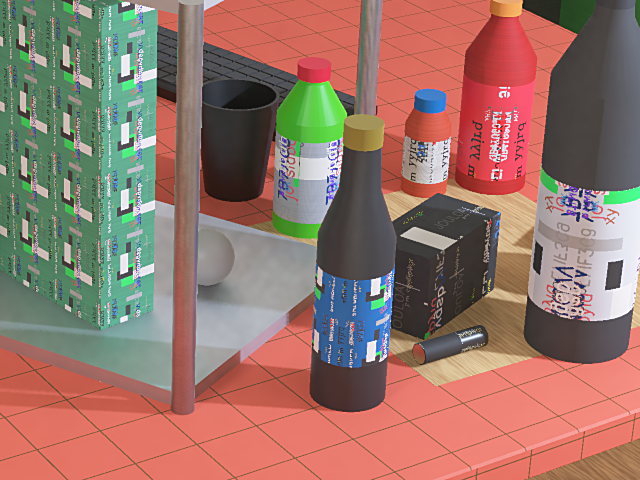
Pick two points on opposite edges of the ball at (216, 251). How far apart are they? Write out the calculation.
Real size ~ 4.3 cm
Edge pixels: (216, 231), (216, 282)
Apparent size = 282 - 231 = 51 px
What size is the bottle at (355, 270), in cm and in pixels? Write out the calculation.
Real size ~ 23.6 cm
Edge pixels: (347, 411), (364, 114)
Apparent size = sqrt((364 - 347)**2 + (411 - 114)**2) = 297 px
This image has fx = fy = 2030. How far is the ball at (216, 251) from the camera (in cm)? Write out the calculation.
Depth = focal length * real size / apparent size = 2030 * 4.3 / 51 = 171.2 cm
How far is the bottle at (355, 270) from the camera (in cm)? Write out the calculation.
Depth = focal length * real size / apparent size = 2030 * 23.6 / 297 = 161.3 cm
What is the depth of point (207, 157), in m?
1.897
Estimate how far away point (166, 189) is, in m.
1.928
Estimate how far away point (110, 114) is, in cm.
157.0
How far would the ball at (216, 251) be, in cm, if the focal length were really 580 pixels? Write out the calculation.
Depth = focal length * real size / apparent size = 580 * 4.3 / 51 = 48.9 cm
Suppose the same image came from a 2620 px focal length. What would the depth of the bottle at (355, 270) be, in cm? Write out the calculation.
Depth = focal length * real size / apparent size = 2620 * 23.6 / 297 = 208.2 cm
